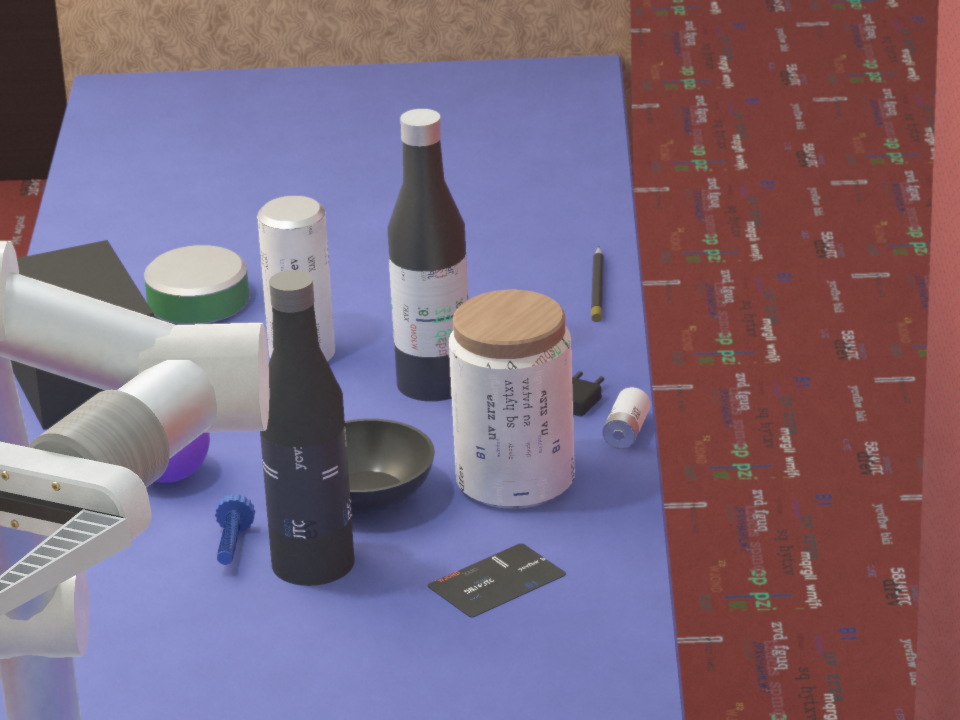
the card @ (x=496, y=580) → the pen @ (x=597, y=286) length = 0.43m
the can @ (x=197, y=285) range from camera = 2.59m
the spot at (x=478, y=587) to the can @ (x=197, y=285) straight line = 0.47m
